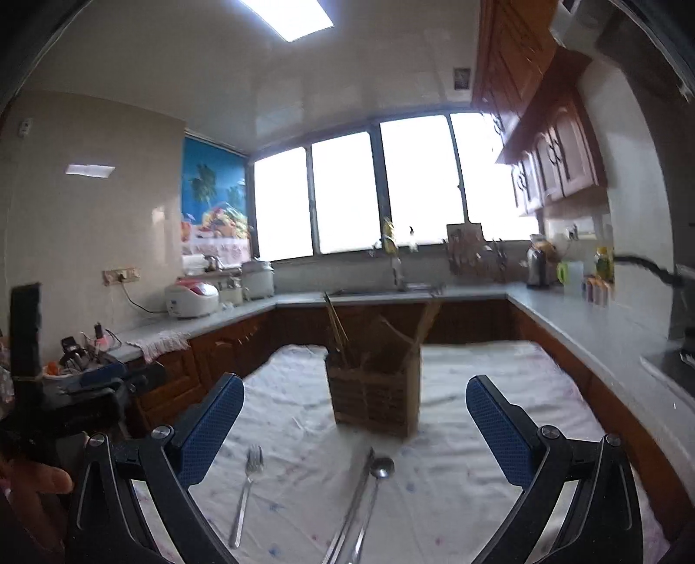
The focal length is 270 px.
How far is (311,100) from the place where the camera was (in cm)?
160.6

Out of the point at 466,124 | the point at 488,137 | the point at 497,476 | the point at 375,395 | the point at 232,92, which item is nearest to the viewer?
the point at 497,476

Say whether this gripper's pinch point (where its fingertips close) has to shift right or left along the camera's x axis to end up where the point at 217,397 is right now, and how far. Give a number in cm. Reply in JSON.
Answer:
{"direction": "left", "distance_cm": 5.0}

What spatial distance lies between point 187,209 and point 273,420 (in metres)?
1.92

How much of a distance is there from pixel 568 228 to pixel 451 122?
50.48 inches

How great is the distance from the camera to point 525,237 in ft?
5.77

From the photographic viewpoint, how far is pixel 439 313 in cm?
140.0

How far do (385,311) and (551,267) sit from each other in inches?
42.14

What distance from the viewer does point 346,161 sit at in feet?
7.07

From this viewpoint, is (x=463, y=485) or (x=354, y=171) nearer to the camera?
(x=463, y=485)

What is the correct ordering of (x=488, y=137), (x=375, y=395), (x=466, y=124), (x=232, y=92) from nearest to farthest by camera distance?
(x=375, y=395) → (x=232, y=92) → (x=488, y=137) → (x=466, y=124)

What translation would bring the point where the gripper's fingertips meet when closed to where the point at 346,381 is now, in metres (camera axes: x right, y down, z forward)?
(-0.012, 0.100, 0.290)

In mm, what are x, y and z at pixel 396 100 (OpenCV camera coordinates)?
(346, -1558, 1670)

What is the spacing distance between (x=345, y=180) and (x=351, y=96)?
766 millimetres

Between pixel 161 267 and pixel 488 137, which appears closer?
pixel 161 267

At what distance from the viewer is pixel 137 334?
39.96 inches

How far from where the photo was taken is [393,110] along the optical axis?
6.064 ft

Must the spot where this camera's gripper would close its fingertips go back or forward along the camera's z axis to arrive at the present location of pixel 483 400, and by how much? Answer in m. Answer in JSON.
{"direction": "back", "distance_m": 0.042}

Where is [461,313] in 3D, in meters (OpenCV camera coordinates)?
(0.585, 0.088, 1.360)

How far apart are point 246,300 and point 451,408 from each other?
1.74 m

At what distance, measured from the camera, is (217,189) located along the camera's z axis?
6.608ft

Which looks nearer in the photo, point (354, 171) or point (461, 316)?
point (461, 316)

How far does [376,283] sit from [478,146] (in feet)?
4.76

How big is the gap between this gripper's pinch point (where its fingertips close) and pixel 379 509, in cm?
24.7

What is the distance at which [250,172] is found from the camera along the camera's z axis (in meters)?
2.39

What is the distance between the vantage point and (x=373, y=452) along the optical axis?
0.35m

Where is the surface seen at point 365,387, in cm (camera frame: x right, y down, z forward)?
(2.0, 14.2, 40.3)
